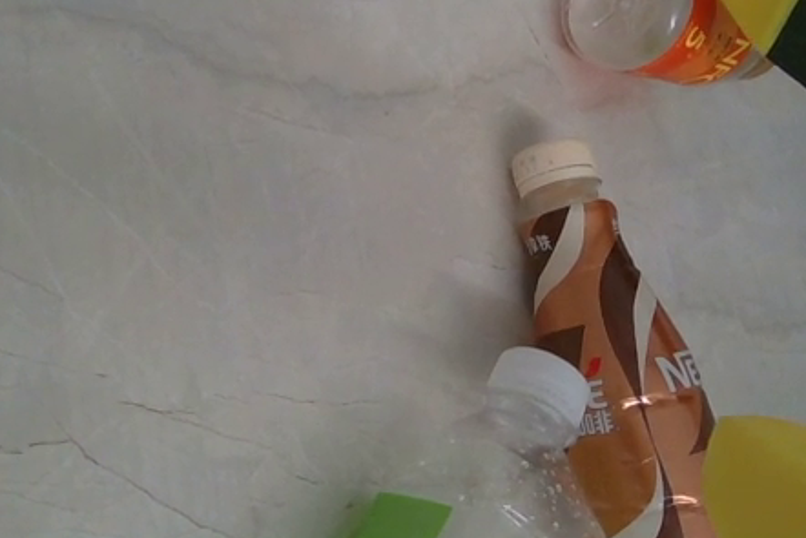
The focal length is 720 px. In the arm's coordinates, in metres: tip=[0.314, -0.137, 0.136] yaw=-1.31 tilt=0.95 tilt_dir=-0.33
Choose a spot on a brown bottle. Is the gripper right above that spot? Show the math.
Brown bottle: pixel (639, 451)
Spot straight below the gripper: (61, 429)
Error right in the image ≈ 0.173 m
Error up in the image ≈ -0.010 m
Image right, in the arm's axes = (cos(yaw), sin(yaw)) = (cos(-1.31), sin(-1.31)) = (0.258, -0.966)
Image up, in the arm's axes = (-sin(yaw), cos(yaw)) = (0.966, 0.258)
Move = error right * image right + error up * image up = 0.173 * (0.258, -0.966) + (-0.010) * (0.966, 0.258) = (0.035, -0.170) m
New position = tip + move = (0.314, -0.137) + (0.035, -0.170) = (0.349, -0.307) m
Length of the move = sqrt(0.035^2 + (-0.170)^2) = 0.174 m
Lined up (within 0.02 m)? 0.174 >= 0.02, so no
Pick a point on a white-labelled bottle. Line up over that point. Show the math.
White-labelled bottle: pixel (482, 533)
Spot straight below the gripper: (61, 429)
Error right in the image ≈ 0.094 m
Error up in the image ≈ -0.027 m
Image right, in the arm's axes = (cos(yaw), sin(yaw)) = (cos(-1.31), sin(-1.31)) = (0.258, -0.966)
Image up, in the arm's axes = (-sin(yaw), cos(yaw)) = (0.966, 0.258)
Move = error right * image right + error up * image up = 0.094 * (0.258, -0.966) + (-0.027) * (0.966, 0.258) = (-0.002, -0.098) m
New position = tip + move = (0.314, -0.137) + (-0.002, -0.098) = (0.312, -0.235) m
Length of the move = sqrt((-0.002)^2 + (-0.098)^2) = 0.098 m
Lined up to begin with (within 0.02 m)? 0.098 >= 0.02, so no
